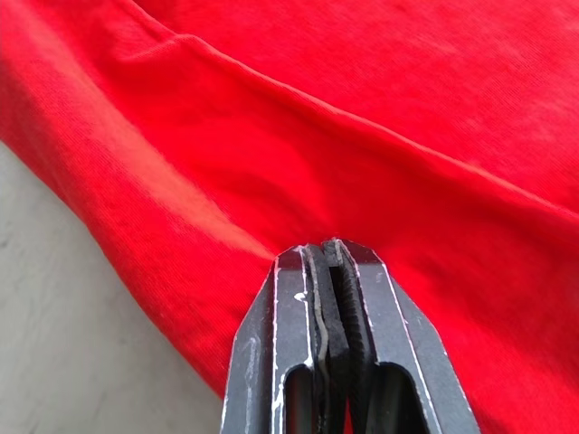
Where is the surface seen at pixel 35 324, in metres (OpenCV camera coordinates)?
(-0.079, 0.034, 0.108)

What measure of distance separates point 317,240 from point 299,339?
4.3 cm

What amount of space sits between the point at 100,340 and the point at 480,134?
0.389 feet

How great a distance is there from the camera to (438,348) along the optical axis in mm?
61

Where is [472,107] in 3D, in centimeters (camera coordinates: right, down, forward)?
(4.9, -2.9, 9.4)

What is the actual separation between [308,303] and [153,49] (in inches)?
4.27

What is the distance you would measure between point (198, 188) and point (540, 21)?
0.11 m

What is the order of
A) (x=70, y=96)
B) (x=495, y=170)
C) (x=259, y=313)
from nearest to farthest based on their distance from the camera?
(x=259, y=313) < (x=495, y=170) < (x=70, y=96)

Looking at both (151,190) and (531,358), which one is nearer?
(531,358)

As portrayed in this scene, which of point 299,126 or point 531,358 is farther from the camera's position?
point 299,126

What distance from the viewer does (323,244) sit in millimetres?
96

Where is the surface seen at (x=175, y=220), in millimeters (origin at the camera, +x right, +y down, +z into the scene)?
(-33, 2, 101)

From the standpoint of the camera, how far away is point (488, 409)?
0.07 m

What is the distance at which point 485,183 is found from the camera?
0.274 ft

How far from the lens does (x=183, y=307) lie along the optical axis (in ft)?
0.30

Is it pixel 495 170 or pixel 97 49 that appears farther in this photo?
pixel 97 49

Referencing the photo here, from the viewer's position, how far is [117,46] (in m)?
0.13

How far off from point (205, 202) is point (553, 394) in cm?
9.7

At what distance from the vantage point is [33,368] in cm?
10.6

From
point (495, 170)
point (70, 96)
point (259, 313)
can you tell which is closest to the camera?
point (259, 313)

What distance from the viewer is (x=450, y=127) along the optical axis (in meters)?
0.09

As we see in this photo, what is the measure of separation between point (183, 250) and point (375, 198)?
0.05 meters

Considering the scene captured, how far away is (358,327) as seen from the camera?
2.49 inches
